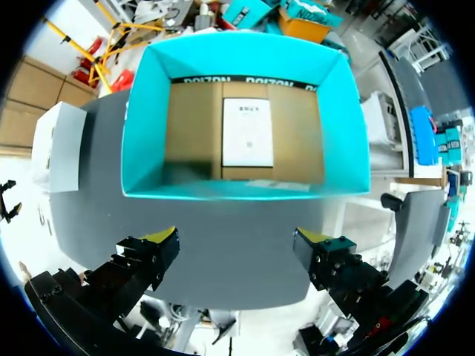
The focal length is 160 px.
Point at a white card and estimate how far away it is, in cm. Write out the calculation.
Pixel: (248, 147)
Edges: (223, 132), (272, 132)
Apparent size = 272 − 223 = 49 px
Real size ≈ 11.1 cm
Distance from the camera = focal length × real size ÷ apparent size = 160 × 11.1 ÷ 49 = 36.2 cm
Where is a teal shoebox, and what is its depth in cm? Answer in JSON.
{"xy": [253, 53], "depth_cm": 24.2}
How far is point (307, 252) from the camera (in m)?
0.09
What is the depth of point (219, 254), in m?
0.35
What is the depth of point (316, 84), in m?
0.31
